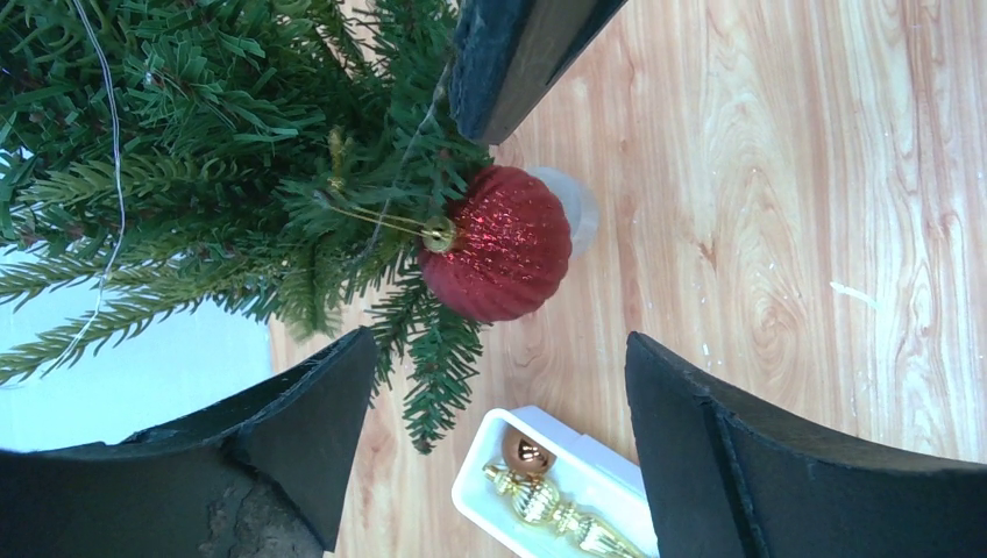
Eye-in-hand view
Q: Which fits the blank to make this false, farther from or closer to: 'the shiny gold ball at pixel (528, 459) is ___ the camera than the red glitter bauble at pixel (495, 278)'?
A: closer to
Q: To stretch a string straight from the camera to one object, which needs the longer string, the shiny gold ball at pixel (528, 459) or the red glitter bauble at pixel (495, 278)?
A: the shiny gold ball
